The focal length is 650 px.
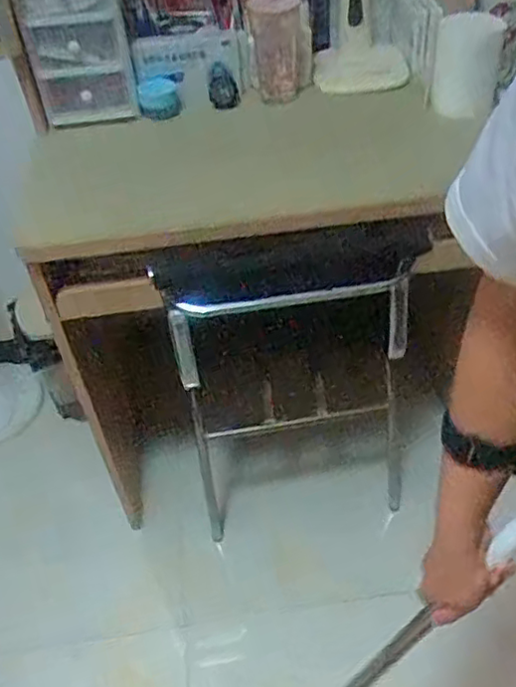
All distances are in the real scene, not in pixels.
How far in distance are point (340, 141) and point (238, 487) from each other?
77.4 centimetres

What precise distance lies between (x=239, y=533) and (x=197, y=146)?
826mm

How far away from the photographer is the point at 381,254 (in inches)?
34.93

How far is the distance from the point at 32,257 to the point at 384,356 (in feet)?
1.95

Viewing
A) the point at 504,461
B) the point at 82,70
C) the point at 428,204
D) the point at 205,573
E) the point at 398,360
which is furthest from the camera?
the point at 205,573

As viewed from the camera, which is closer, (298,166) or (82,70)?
(82,70)

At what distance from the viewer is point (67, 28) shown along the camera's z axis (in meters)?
0.99

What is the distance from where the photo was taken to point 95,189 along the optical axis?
1142mm

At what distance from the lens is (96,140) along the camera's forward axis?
110.0 centimetres

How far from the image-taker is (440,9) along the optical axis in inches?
42.91

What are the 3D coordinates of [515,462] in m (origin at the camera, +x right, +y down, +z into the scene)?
(0.200, 0.093, 0.495)

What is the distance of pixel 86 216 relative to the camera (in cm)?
116.7

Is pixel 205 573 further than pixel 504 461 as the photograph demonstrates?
Yes

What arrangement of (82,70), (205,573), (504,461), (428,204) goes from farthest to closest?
(205,573), (82,70), (428,204), (504,461)

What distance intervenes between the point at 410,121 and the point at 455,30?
0.16 metres

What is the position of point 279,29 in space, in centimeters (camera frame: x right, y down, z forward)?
(3.6, -51.1, 106.7)

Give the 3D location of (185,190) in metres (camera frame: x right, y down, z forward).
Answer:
(-0.127, -0.268, 1.147)

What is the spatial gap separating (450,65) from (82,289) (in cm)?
69.6

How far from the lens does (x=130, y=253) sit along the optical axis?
2.960 ft

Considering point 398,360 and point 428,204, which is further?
point 398,360

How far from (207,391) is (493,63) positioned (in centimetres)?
73.0

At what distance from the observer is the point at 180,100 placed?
111.1 cm

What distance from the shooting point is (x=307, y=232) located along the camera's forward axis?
0.88 metres
